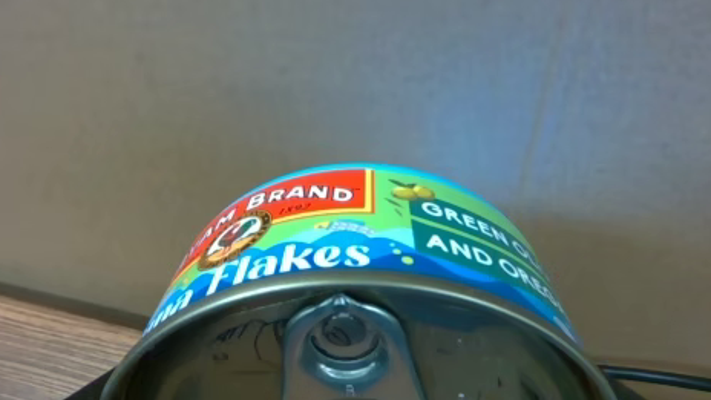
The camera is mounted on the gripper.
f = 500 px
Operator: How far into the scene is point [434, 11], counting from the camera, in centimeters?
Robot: 12.8 centimeters
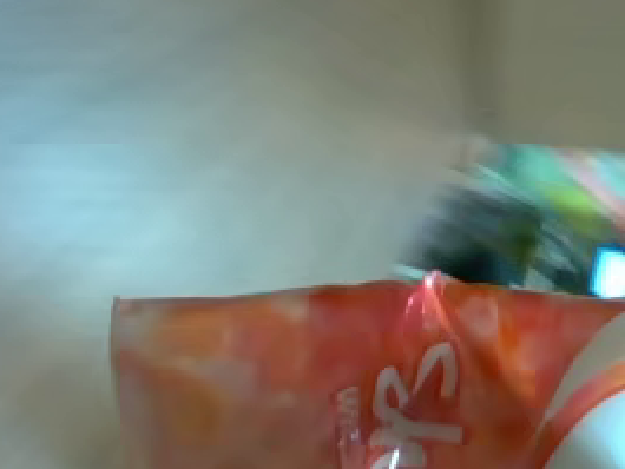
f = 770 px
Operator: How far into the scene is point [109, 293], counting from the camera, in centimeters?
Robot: 29.4 centimeters
